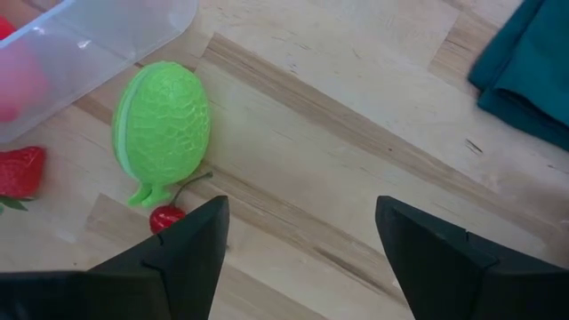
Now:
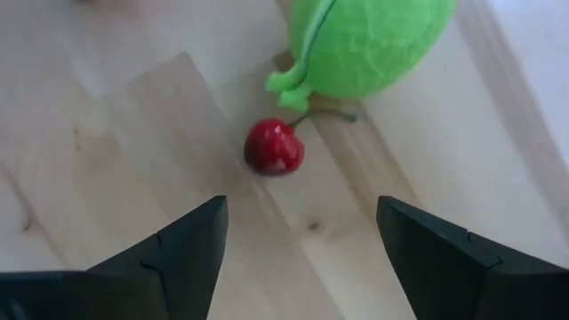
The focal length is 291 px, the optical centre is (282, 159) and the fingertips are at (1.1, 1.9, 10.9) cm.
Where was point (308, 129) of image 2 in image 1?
[187, 196]
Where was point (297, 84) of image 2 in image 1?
[149, 191]
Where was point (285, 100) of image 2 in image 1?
[147, 202]
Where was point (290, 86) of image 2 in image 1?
[143, 197]
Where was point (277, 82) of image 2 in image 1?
[134, 200]
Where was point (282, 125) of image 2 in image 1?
[161, 210]
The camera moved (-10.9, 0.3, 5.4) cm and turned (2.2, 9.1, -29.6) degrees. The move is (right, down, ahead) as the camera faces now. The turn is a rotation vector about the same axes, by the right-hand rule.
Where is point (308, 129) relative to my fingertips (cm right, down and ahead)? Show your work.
Match in image 1: (187, 196)
Lens distortion: small
With the camera's turn undone = (187, 196) rotated by (-2.2, -9.1, 29.6) degrees = (125, 142)
Disparity in x = 125 - 308 = -183 px
Pixels from centre = 125 - 282 = -157 px
Depth = (focal length * move right - pixels from centre * move ahead) / disparity = (291 * (-10.9) - (-157) * 5.4) / (-183) = (-3171.9 - (-847.8)) / (-183) = -2324.1 / (-183) = 12.7 cm
Right of the camera = (x - centre x) * depth / focal length = (308 - 282) * 12.7 / 291 = 1.1 cm
Down from the camera = (y - centre y) * depth / focal length = (129 - 159) * 12.7 / 291 = -1.3 cm
Offset = (right, down, depth) - fingertips = (1.1, -1.3, 12.7) - (1.1, 1.9, 10.9) = (0.0, -3.2, 1.8) cm
Between the fingers? no
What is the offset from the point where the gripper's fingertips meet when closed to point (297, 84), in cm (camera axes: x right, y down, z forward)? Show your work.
Match in image 1: (149, 191)
Lens distortion: small
With the camera's turn undone = (149, 191) rotated by (-2.2, -9.1, 29.6) degrees = (89, 116)
Disparity in x = 89 - 297 = -208 px
Pixels from centre = 89 - 282 = -193 px
Depth = (focal length * move right - pixels from centre * move ahead) / disparity = (291 * (-10.9) - (-193) * 5.4) / (-208) = (-3171.9 - (-1042.2)) / (-208) = -2129.7 / (-208) = 10.2 cm
Right of the camera = (x - centre x) * depth / focal length = (297 - 282) * 10.2 / 291 = 0.5 cm
Down from the camera = (y - centre y) * depth / focal length = (84 - 159) * 10.2 / 291 = -2.6 cm
Offset = (right, down, depth) - fingertips = (0.5, -2.6, 10.2) - (1.1, 1.9, 10.9) = (-0.6, -4.5, -0.7) cm
Between the fingers? no
